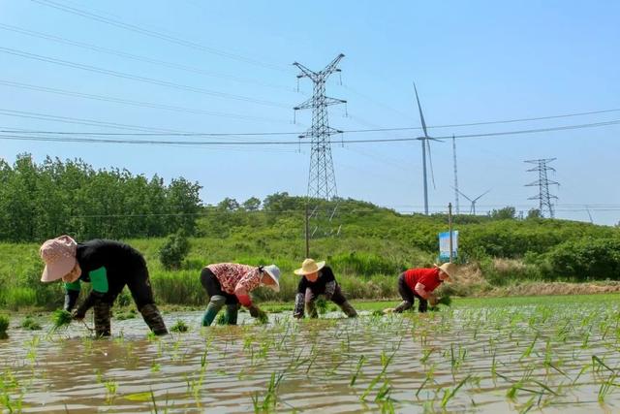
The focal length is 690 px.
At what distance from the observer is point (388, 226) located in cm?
5769

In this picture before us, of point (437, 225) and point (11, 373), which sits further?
point (437, 225)

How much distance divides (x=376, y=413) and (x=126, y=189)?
184 ft

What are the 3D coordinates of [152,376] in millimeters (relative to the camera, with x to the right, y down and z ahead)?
(-1126, 1213, 4965)

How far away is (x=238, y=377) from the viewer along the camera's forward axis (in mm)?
4785

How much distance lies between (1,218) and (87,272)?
1939 inches

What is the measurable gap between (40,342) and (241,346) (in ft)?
9.83

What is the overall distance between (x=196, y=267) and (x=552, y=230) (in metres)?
33.6

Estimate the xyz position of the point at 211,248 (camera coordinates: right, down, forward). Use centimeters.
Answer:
(-604, 256, 4266)

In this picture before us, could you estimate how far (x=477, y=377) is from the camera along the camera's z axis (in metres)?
4.28

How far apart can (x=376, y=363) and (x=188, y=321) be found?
30.6ft

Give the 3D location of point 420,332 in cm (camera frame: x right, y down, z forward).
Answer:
(135, 152, 846)

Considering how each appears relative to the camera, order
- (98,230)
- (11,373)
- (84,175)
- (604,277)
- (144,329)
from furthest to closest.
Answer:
(84,175) > (98,230) > (604,277) > (144,329) > (11,373)

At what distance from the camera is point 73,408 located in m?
3.77

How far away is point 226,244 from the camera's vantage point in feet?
144

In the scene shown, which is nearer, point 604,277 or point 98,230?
point 604,277

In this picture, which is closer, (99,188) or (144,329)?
(144,329)

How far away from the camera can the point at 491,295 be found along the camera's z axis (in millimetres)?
34156

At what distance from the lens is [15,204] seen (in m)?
52.8

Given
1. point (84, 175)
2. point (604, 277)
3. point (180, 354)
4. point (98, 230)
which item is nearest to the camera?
point (180, 354)

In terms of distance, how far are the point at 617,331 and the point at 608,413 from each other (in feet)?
14.1

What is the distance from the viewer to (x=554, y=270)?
41.5 meters

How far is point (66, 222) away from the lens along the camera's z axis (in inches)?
1965
